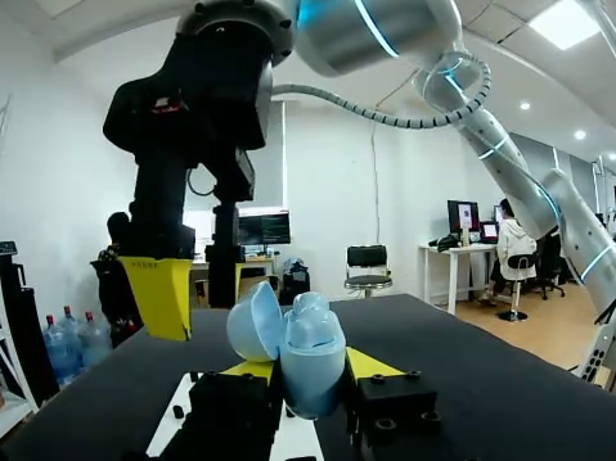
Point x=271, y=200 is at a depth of 2.90 m.
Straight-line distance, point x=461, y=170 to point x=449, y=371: 3.26 m.
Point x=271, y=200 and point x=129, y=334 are 1.95 m apart.
